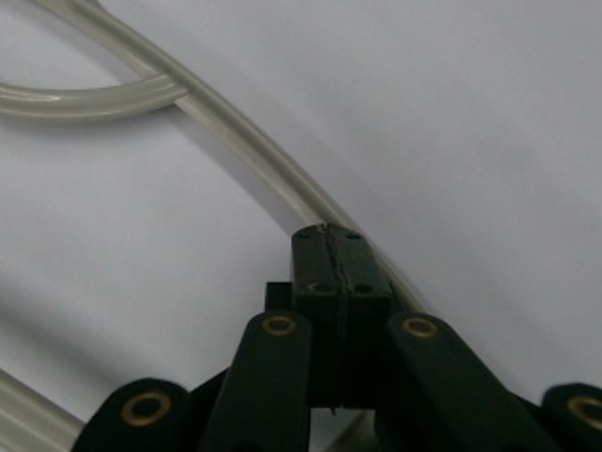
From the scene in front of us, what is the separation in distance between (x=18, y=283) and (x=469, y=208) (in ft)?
0.406

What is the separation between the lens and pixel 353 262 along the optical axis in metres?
0.084

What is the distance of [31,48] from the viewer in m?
0.121

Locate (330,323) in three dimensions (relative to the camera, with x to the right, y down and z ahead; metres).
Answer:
(0.005, 0.018, 0.077)

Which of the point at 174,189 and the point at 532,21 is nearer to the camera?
the point at 174,189

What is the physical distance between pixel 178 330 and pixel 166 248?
0.022m

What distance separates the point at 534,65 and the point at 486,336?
87 mm

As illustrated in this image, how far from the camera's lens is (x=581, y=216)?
120mm

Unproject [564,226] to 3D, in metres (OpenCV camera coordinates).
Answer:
(0.074, 0.000, 0.119)

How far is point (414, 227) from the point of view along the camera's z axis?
4.57 inches

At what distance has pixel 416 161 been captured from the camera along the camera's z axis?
12.1 centimetres

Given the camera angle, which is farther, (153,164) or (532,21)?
(532,21)

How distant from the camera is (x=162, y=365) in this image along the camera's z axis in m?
0.100

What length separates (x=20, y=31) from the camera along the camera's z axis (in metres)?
0.123

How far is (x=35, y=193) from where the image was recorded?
111mm

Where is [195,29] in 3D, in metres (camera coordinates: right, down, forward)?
(-0.033, -0.061, 0.127)

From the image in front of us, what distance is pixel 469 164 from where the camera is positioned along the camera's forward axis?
0.400 feet

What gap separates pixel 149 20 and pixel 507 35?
114 mm

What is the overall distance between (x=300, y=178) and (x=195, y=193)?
0.109 ft

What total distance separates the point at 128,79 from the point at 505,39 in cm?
11.7
